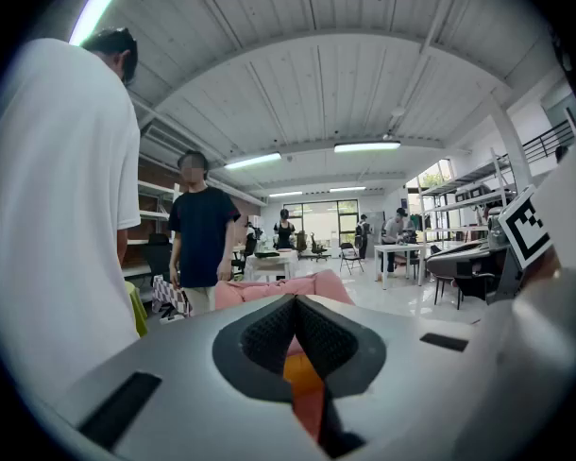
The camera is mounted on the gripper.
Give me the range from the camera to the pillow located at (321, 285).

0.728m

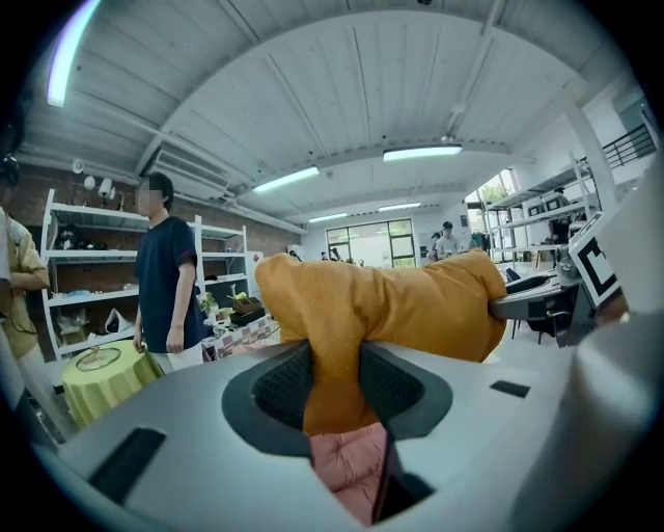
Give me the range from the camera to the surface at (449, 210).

4.452m

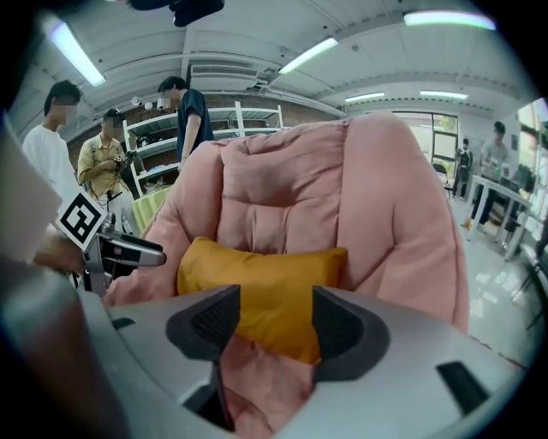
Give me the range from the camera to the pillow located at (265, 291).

0.172m

